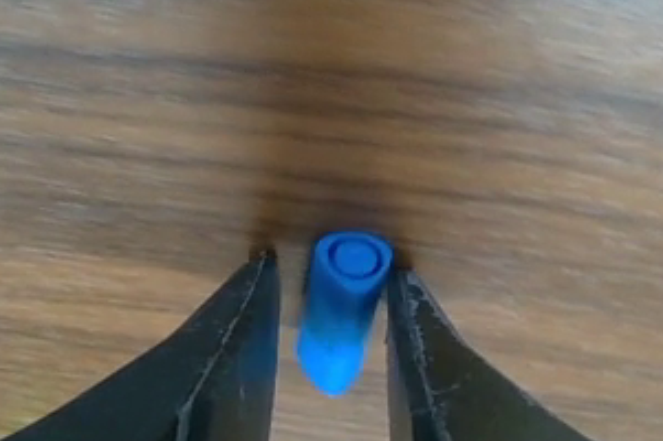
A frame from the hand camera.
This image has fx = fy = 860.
Find the true width of the blue cap. [cm]
Answer: 1.1
Tell me the distance from the viewpoint to the blue cap. [cm]
Answer: 14.0
